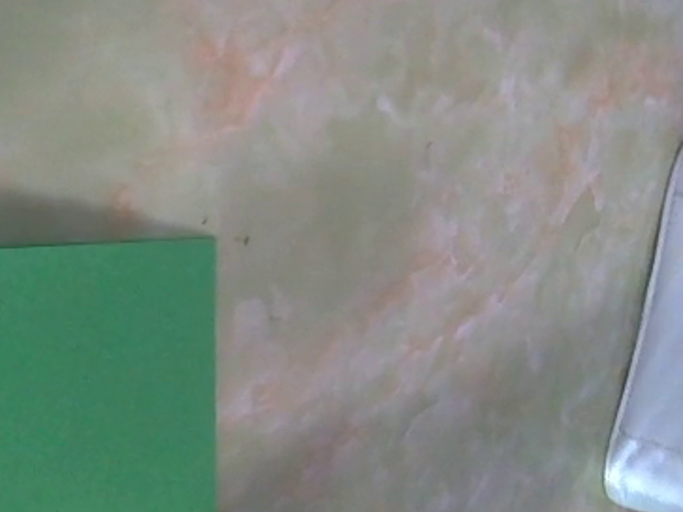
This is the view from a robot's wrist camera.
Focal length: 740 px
Roughly how far is the sheet at [27, 428] from pixel [279, 179] in the actual scene in inches? Answer in a sentence.
Answer:
The distance separating the sheet at [27, 428] and pixel [279, 179] is roughly 4.1 inches.
Along the viewing direction, how far away is the sheet at [27, 428] in inches? Answer in a sentence.
Answer:
The distance between the lens and the sheet at [27, 428] is 6.0 inches.
Is pixel [93, 144] nearer to the camera than pixel [548, 486], or the other way round? Answer in a sentence.
Answer:
Looking at pixel [548, 486] and pixel [93, 144], what sits nearer the lens is pixel [93, 144].
